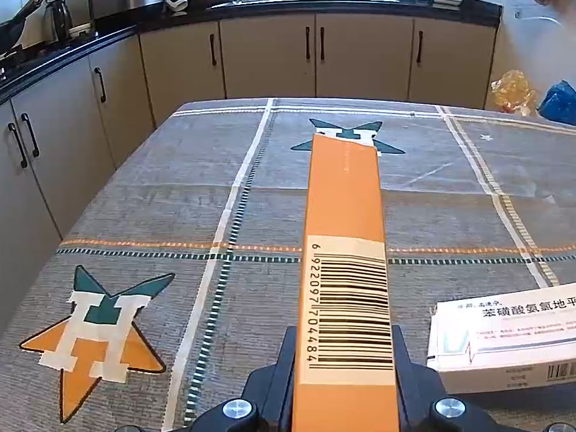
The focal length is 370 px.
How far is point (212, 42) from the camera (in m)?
1.221
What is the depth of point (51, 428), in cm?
11.9
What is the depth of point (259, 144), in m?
0.342
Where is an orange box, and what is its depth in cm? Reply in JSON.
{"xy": [344, 393], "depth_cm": 7.9}
